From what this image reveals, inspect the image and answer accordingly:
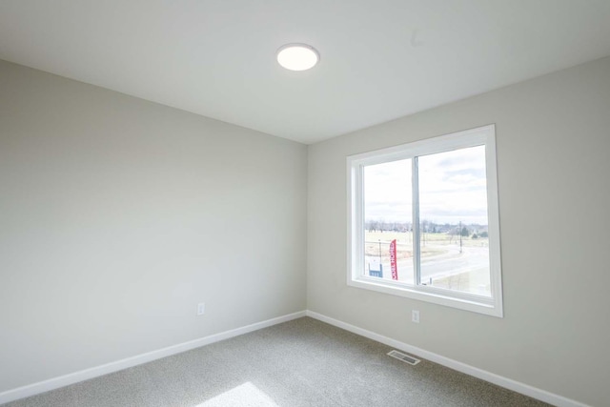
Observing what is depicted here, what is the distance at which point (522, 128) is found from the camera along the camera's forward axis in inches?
95.0

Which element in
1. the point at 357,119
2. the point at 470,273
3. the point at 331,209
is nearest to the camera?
the point at 470,273

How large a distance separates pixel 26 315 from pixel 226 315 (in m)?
1.72

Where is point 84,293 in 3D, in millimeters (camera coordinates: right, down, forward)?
(-1851, 752, 2463)

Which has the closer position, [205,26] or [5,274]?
[205,26]

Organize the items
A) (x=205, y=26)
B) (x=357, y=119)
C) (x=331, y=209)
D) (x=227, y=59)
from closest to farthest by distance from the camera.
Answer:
(x=205, y=26)
(x=227, y=59)
(x=357, y=119)
(x=331, y=209)

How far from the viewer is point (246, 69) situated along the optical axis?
7.47ft

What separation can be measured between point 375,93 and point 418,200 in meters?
1.27

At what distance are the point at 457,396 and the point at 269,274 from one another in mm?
2318

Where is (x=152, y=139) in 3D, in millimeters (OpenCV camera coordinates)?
(-1509, -630, 2896)

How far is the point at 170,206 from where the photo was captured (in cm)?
298

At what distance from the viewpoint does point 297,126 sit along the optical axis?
11.7ft

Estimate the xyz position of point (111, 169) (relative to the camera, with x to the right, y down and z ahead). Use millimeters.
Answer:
(-1746, -309, 2643)

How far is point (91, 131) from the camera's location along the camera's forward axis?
8.39ft

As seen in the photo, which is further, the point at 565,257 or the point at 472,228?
the point at 472,228

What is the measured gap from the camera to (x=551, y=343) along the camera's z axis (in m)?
2.20

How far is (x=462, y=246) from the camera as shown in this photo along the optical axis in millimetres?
2836

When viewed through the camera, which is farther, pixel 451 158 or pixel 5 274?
pixel 451 158

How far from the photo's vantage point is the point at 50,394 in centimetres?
223

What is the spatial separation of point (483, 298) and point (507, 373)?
58cm

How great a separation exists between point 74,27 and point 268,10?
1.23 meters

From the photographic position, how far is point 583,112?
2145 millimetres

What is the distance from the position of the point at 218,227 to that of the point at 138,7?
86.2 inches
